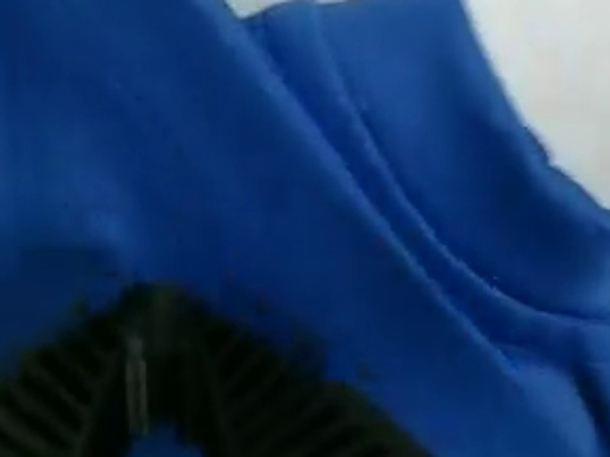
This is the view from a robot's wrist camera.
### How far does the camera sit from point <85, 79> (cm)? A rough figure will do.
13

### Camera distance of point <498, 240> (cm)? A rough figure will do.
15

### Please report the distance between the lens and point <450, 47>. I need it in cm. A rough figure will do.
14

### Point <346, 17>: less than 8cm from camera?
no

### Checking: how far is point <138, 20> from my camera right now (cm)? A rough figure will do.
13

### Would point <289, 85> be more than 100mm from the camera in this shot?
yes

